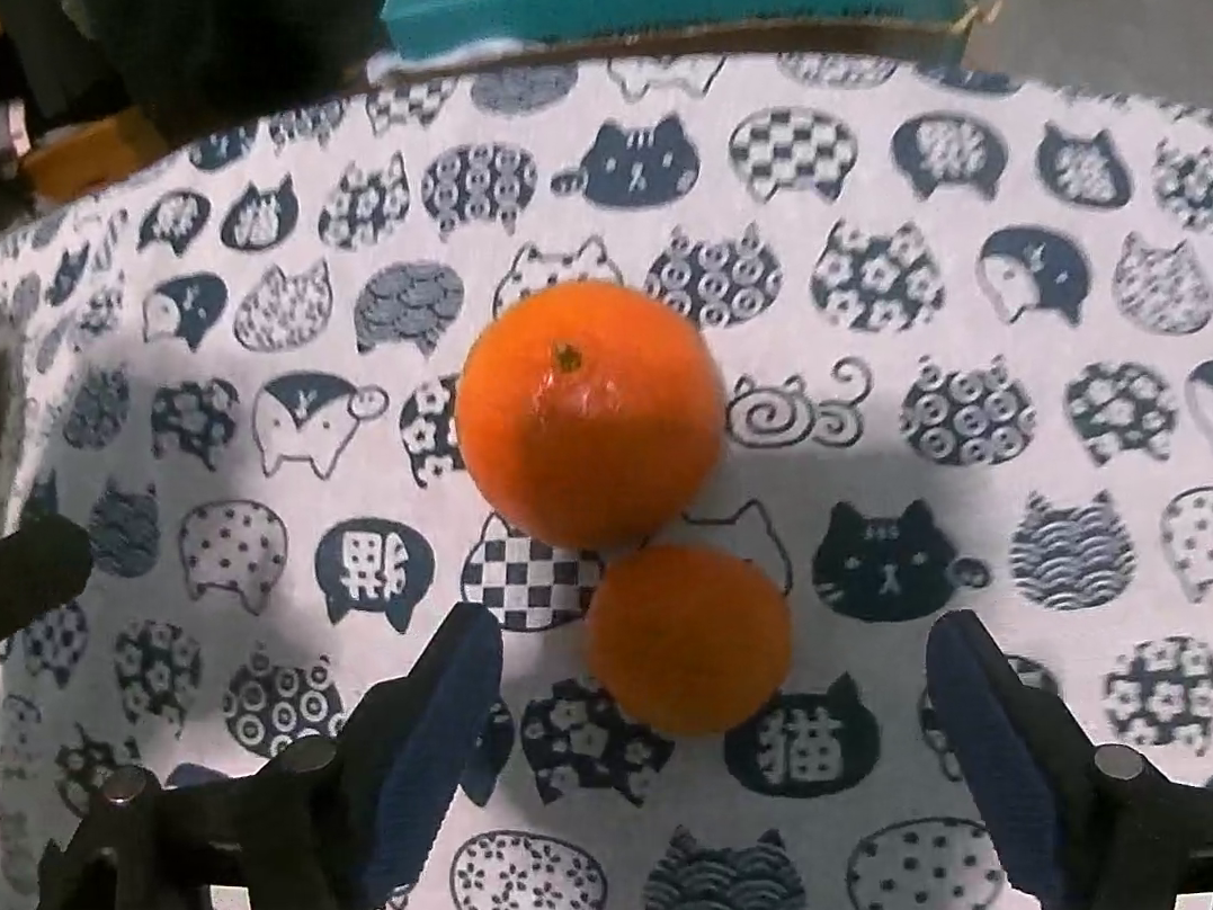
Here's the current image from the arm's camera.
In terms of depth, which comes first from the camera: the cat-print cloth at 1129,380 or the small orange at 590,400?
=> The small orange.
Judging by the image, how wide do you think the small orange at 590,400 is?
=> Approx. 6.1 centimetres.
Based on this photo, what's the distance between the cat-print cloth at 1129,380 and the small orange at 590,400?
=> Approx. 16.5 centimetres.
